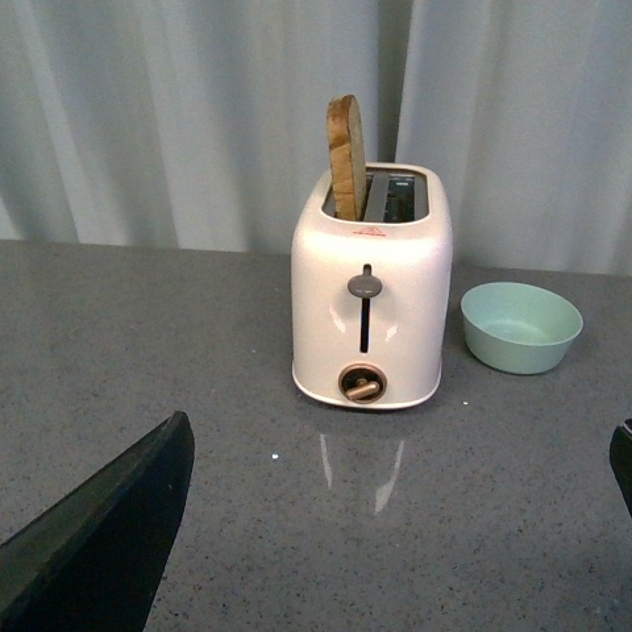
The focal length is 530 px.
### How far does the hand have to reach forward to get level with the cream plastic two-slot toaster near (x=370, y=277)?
About 255 millimeters.

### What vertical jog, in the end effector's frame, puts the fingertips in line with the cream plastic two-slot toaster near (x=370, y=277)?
Down 86 millimeters.

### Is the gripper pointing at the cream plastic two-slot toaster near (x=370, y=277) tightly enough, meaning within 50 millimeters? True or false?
False.

